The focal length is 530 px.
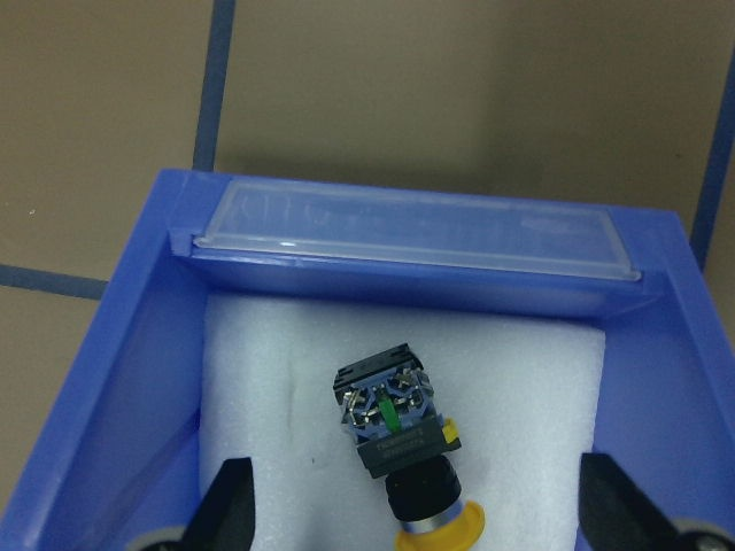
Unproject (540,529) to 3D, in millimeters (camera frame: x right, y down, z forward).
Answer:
(73, 112, 232)

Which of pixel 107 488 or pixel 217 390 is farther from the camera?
pixel 217 390

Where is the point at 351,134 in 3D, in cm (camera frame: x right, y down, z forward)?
(-0.9, -6.4, 24.2)

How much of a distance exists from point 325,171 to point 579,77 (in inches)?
4.80

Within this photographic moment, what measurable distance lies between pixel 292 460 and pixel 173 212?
0.374 ft

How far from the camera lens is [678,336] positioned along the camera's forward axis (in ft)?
0.584

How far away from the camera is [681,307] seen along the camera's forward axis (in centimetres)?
17.6

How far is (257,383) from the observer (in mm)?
229

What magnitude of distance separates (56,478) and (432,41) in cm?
21.4

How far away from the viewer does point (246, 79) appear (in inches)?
9.35

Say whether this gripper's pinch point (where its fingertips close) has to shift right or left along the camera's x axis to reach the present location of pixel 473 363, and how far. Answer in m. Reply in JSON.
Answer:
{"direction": "right", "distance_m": 0.032}

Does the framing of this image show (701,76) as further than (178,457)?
Yes

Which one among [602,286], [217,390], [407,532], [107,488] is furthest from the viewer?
[217,390]

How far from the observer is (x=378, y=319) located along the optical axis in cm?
23.0

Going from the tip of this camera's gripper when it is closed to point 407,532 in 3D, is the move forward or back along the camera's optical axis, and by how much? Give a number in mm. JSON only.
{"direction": "forward", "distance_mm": 48}

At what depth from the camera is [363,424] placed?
20.2 centimetres

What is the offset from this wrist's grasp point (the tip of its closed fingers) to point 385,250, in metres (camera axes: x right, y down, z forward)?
(-0.007, -0.067, 0.026)

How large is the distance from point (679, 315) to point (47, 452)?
194 mm

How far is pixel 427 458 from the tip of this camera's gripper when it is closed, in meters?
0.046

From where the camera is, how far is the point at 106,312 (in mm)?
164

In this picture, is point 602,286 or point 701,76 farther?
point 701,76

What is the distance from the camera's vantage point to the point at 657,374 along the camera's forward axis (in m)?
0.190

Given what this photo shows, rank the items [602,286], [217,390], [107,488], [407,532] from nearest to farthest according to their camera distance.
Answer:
[107,488] < [602,286] < [407,532] < [217,390]

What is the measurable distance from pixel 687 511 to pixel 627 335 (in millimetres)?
66

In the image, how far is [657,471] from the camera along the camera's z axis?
0.187m

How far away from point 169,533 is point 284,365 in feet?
0.256

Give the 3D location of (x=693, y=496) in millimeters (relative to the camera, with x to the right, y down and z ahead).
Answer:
(101, 70, 167)
